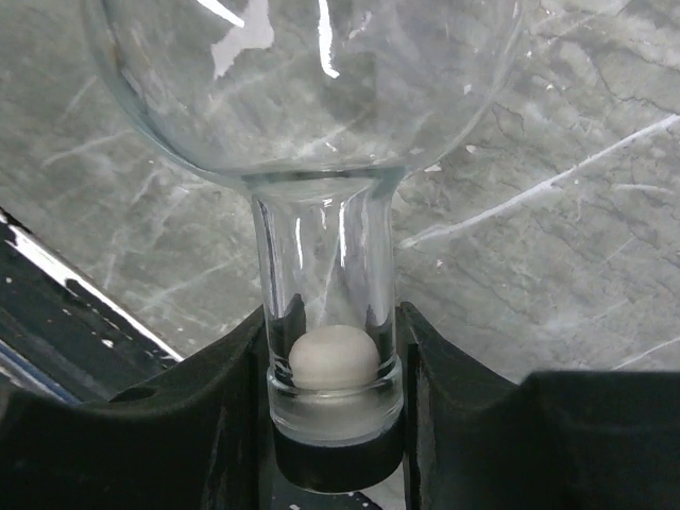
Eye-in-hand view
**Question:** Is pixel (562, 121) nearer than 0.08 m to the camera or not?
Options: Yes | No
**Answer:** No

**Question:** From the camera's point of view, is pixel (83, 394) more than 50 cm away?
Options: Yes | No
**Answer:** No

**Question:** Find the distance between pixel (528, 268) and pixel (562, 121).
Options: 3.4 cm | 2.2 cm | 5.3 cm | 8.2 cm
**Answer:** 5.3 cm

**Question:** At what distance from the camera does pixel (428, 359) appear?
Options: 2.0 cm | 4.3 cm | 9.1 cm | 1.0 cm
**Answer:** 9.1 cm

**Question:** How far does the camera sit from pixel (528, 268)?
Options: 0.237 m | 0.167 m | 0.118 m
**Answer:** 0.167 m

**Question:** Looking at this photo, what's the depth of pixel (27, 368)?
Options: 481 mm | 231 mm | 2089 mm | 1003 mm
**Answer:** 231 mm

